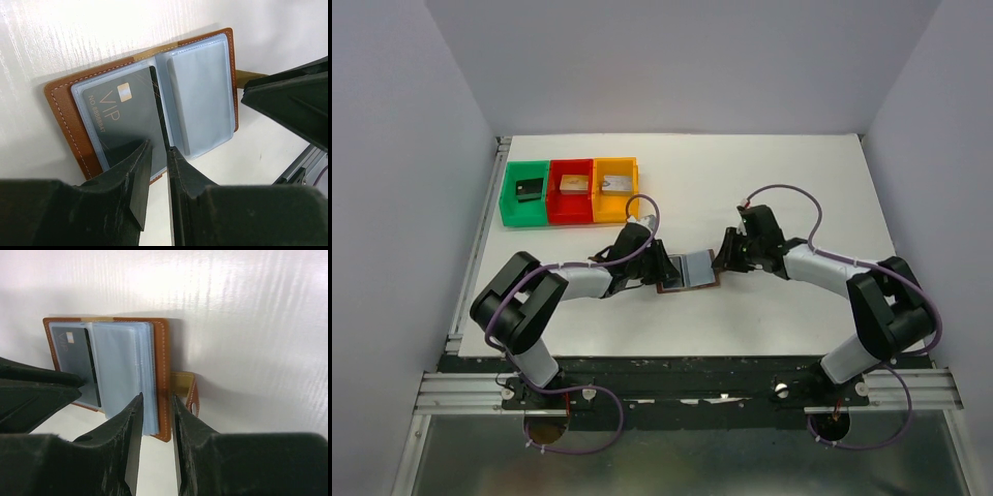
fingertip-to-black card near (x=123, y=117) lateral offset: Left: 22 millimetres
forward end effector travel left to the black card near (x=123, y=117): 8 millimetres
